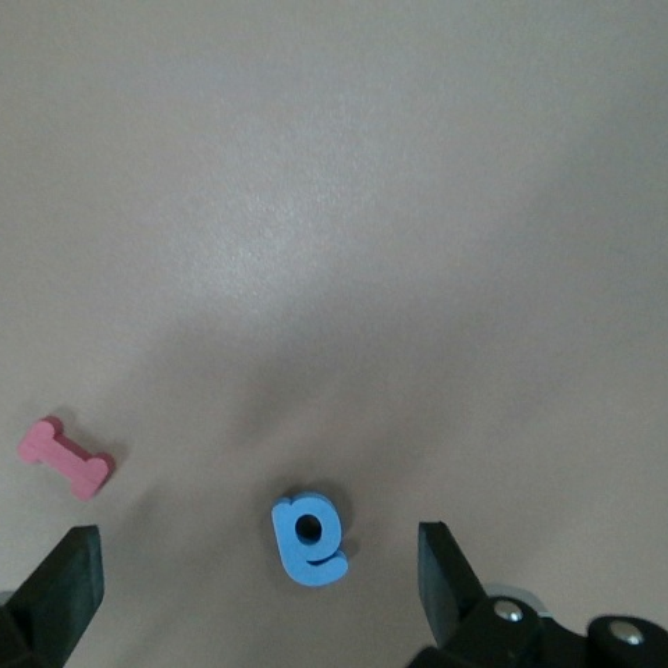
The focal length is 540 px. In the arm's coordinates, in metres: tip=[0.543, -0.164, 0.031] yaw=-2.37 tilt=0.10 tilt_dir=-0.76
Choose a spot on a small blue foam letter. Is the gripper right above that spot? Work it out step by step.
Small blue foam letter: pixel (308, 521)
Going straight down, the gripper lands at: (267, 494)
Offset right in the picture ≈ 0.016 m
Offset up in the picture ≈ -0.011 m
Picture right, in the arm's axes = (cos(yaw), sin(yaw)) = (cos(-2.37), sin(-2.37)) = (-0.717, -0.697)
Picture up, in the arm's axes = (-sin(yaw), cos(yaw)) = (0.697, -0.717)
Move = offset right × picture right + offset up × picture up = 0.016 × (-0.717, -0.697) + (-0.011) × (0.697, -0.717) = (-0.019, -0.003) m
Goal = tip + move = (0.543, -0.164) + (-0.019, -0.003) = (0.524, -0.167) m
Length of the move = √((-0.019)² + (-0.003)²) = 0.019 m
Lined up (within 0.02 m)? 0.019 < 0.02, so yes
